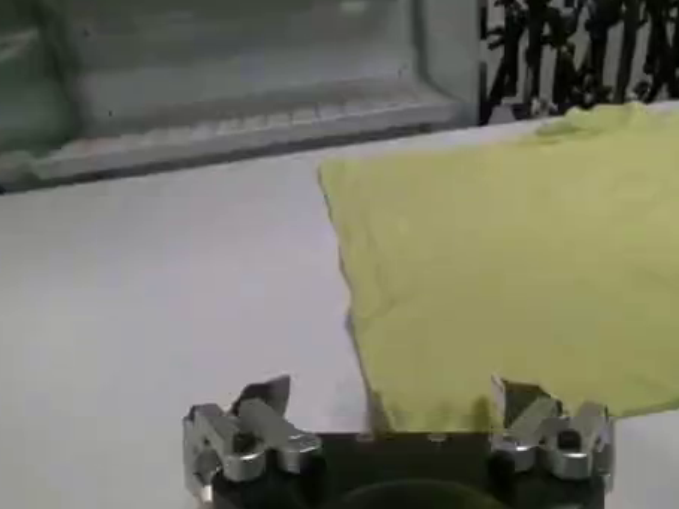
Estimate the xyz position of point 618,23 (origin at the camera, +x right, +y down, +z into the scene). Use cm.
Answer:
(67.9, -56.3, 117.4)

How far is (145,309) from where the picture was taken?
1.113 ft

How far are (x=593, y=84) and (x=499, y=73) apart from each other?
9.28 inches

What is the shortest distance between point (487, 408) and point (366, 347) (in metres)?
0.075

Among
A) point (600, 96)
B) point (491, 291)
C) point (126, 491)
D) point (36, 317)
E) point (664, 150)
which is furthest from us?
point (600, 96)

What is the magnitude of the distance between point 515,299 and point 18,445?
0.899 ft

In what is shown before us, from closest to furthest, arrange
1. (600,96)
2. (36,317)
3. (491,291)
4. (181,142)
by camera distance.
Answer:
(491,291) < (36,317) < (181,142) < (600,96)

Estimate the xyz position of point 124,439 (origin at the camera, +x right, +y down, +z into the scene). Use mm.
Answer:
(-102, 88, 235)

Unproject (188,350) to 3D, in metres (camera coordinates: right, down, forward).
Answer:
(-0.088, 0.056, 0.291)

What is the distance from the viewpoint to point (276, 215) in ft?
1.512

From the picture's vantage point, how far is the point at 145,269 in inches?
15.47

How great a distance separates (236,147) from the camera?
1049mm

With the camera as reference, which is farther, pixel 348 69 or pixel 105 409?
pixel 348 69

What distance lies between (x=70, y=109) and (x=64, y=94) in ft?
0.123

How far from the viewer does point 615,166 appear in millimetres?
465

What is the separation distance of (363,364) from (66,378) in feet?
0.557

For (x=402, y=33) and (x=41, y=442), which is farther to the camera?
(x=402, y=33)

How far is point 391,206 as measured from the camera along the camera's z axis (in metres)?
0.443

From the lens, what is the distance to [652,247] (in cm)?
32.6

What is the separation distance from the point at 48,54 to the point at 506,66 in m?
1.146

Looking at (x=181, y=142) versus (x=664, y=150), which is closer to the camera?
(x=664, y=150)

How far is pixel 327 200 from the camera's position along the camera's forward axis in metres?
0.477

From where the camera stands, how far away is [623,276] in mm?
297
